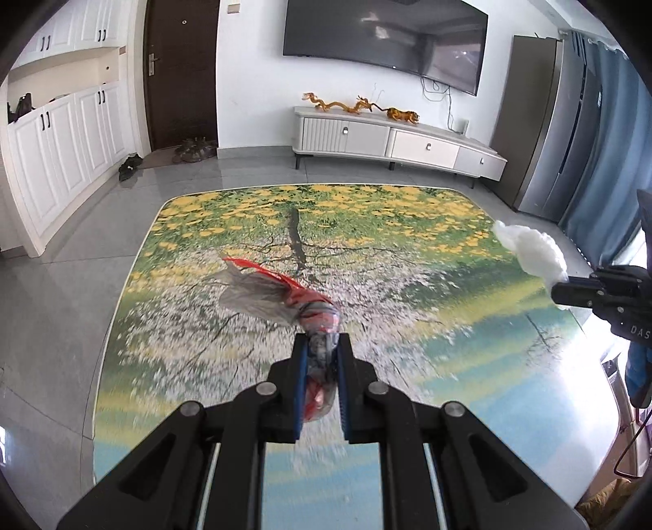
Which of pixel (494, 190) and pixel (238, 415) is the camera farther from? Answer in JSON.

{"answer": "pixel (494, 190)"}

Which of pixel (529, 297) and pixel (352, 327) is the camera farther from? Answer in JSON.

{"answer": "pixel (529, 297)"}

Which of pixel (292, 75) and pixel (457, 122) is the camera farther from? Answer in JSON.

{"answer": "pixel (457, 122)"}

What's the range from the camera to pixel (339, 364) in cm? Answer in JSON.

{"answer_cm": 9.7}

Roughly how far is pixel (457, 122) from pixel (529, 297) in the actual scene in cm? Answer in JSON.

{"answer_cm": 213.9}

